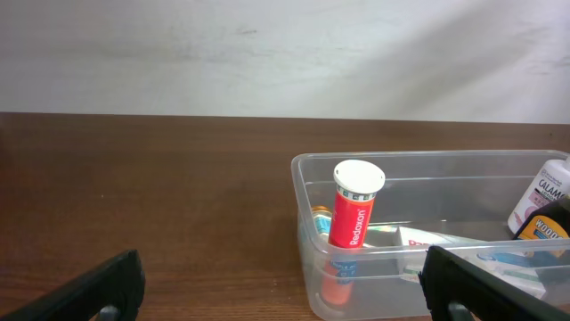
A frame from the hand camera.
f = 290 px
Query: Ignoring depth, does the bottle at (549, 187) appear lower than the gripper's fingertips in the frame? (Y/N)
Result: N.
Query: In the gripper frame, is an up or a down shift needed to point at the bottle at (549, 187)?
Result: Down.
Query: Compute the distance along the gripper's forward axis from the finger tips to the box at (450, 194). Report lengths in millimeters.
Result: 218 millimeters.
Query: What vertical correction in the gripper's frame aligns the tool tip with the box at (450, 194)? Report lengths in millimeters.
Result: Down: 113 millimeters.
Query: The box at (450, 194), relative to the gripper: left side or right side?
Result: Right.
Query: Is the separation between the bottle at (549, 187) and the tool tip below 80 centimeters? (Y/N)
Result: Y.
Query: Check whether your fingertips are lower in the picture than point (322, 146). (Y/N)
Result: Y.
